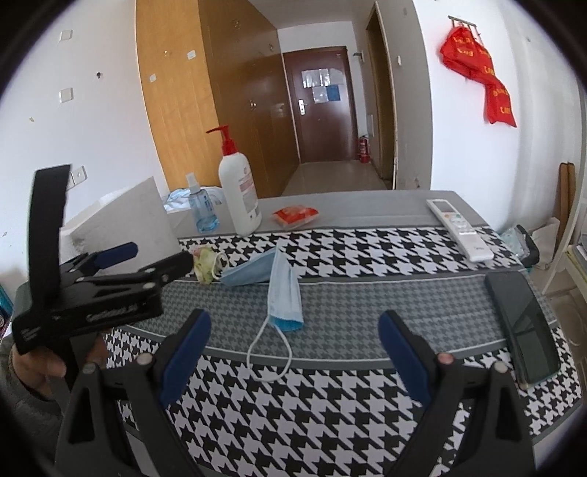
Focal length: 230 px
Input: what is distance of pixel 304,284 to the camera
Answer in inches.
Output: 10.9
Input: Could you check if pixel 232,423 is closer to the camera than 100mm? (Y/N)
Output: N
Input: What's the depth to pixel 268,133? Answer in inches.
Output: 84.6
